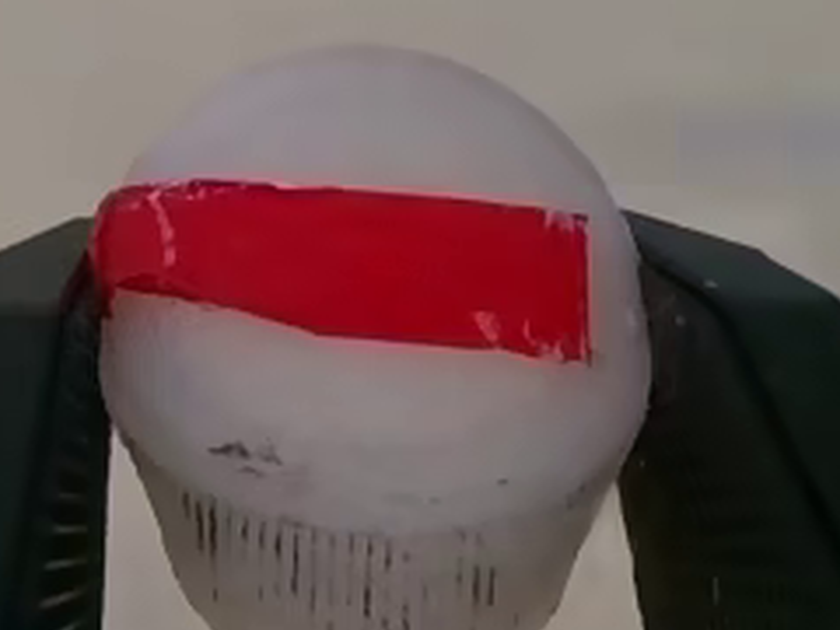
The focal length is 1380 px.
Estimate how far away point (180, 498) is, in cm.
8.0
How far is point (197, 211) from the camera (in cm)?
8.1
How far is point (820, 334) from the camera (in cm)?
7.3
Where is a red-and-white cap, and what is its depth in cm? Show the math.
Position in the image: (365, 463)
Edges: (109, 403), (646, 333)
Size in the image = sqrt((646 - 109)^2 + (403 - 333)^2) = 542 px
Actual size ≈ 3.1 cm
Depth = focal length * actual size / size in the image = 1380 * 3.1 / 542 = 7.9 cm
